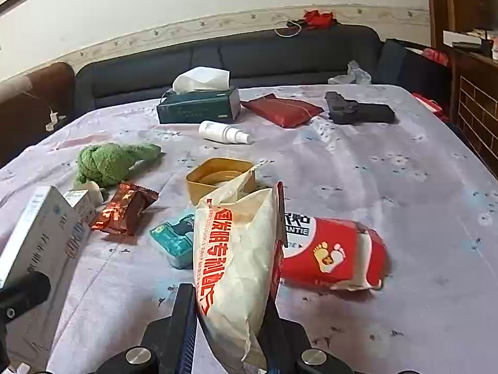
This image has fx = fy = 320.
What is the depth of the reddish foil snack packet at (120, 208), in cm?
34.5
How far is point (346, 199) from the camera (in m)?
0.32
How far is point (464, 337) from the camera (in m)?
0.16
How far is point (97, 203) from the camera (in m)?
0.37
